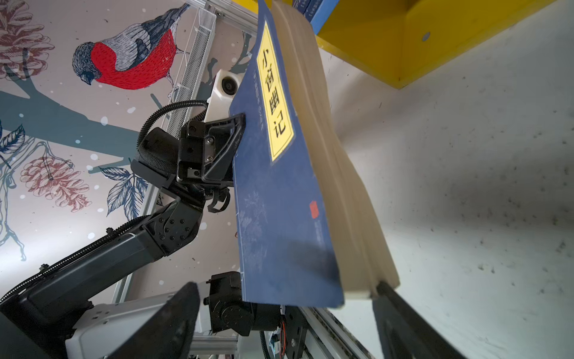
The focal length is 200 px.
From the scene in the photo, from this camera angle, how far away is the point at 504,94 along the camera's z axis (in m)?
0.160

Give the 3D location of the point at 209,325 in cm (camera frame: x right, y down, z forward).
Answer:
(-12.8, 23.3, 33.4)

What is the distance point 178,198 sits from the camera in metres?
0.301

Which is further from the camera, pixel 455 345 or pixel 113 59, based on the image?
pixel 113 59

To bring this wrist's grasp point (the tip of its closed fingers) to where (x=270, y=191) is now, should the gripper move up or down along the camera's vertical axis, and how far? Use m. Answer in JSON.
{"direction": "up", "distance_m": 0.041}

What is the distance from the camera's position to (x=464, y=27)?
0.191 meters

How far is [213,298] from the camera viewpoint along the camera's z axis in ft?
1.117

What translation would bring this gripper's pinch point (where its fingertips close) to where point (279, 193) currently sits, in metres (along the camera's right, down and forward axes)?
(-0.003, -0.040, 0.030)

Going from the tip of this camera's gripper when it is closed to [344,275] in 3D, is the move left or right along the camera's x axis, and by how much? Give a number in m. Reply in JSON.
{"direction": "right", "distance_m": 0.025}

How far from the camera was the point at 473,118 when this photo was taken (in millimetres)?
176

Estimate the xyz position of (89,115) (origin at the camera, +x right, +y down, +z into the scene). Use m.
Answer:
(-0.576, -0.166, 0.588)

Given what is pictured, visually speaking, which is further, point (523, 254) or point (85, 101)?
point (85, 101)

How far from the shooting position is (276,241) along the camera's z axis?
123 mm

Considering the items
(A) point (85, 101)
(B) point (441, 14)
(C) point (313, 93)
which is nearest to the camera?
(C) point (313, 93)

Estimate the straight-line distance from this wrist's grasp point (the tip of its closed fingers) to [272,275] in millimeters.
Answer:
33

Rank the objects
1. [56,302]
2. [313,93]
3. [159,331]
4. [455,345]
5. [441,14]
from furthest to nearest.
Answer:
[56,302] > [441,14] > [455,345] > [313,93] > [159,331]

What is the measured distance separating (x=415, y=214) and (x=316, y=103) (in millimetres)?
162

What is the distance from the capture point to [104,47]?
609 mm

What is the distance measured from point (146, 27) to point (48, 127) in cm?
39.6

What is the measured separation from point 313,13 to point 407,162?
0.572 ft

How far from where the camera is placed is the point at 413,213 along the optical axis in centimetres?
20.7

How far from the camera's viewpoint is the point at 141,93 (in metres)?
0.634

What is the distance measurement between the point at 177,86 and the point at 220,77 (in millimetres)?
520

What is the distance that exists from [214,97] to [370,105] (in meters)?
0.232

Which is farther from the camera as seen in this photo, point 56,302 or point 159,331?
point 56,302

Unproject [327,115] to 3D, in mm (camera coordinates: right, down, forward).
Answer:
(25, -34, 120)

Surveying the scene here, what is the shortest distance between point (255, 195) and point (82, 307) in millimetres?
380
